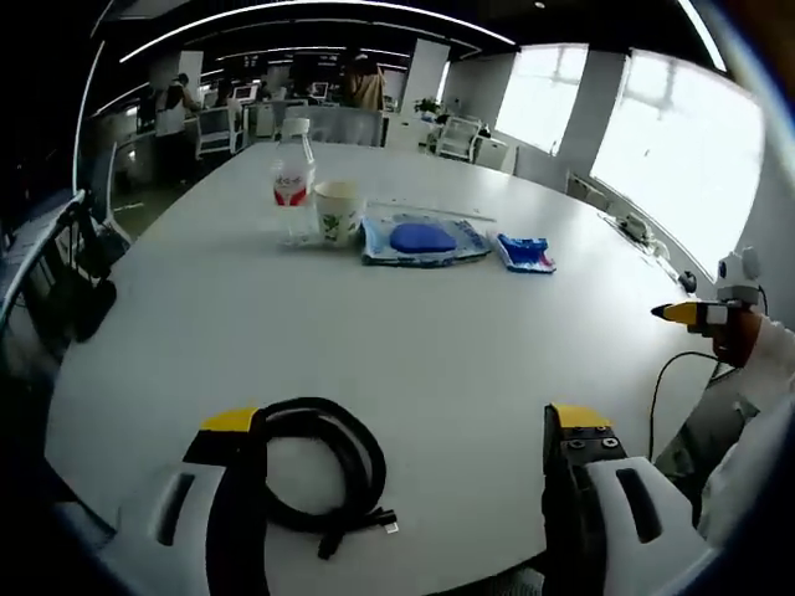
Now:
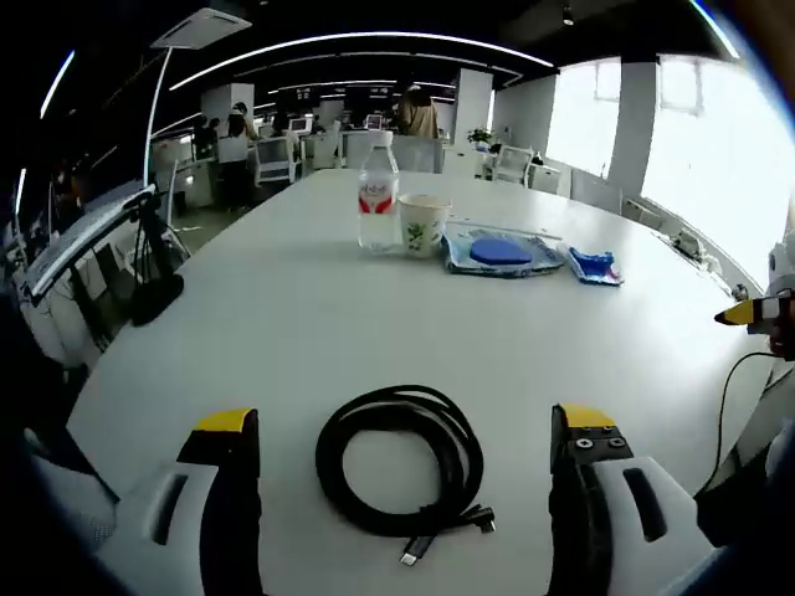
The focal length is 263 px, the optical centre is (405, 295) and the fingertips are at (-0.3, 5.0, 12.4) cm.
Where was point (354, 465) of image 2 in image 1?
[272, 467]
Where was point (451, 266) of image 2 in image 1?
[366, 257]
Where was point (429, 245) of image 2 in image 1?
[346, 235]
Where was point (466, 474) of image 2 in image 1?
[370, 479]
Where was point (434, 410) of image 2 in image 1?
[338, 416]
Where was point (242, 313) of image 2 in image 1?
[171, 318]
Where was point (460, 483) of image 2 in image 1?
[365, 487]
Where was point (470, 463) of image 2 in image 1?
[373, 468]
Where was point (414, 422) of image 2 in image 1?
[319, 429]
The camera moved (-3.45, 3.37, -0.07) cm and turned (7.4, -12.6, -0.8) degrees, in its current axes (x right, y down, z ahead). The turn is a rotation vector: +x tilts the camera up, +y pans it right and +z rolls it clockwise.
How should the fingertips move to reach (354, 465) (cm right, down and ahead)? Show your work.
Match in image 1: (272, 467)
Lens distortion: too large to triangulate
Depth ~ 14.4 cm
Right of the camera ~ -3.3 cm
Down from the camera ~ 11.1 cm
Offset = (right, down, depth) - fingertips = (-3.3, 11.1, 14.4) - (-0.3, 5.0, 12.4) = (-3.0, 6.1, 2.0) cm
Is that point where the fingertips would close? no
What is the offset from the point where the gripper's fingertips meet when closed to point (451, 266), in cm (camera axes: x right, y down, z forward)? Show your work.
Match in image 1: (366, 257)
Lens distortion: small
With the camera's turn undone = (366, 257) rotated by (-7.4, 12.6, 0.8) degrees = (425, 291)
Shift in x = 425 - 451 = -26 px
Pixels from centre = 425 - 405 = 20 px
Depth = (focal length * move right - pixels from centre * move ahead) / shift = (263 * (-3.45) - 20 * (-0.07)) / (-26) = (-907.35 - (-1.4)) / (-26) = -905.95 / (-26) = 34.8 cm
Right of the camera = (x - centre x) * depth / focal length = (451 - 405) * 34.8 / 263 = 6.1 cm
Down from the camera = (y - centre y) * depth / focal length = (266 - 295) * 34.8 / 263 = -3.8 cm
Offset = (right, down, depth) - fingertips = (6.1, -3.8, 34.8) - (-0.3, 5.0, 12.4) = (6.4, -8.8, 22.4) cm
Is that point where the fingertips would close? no
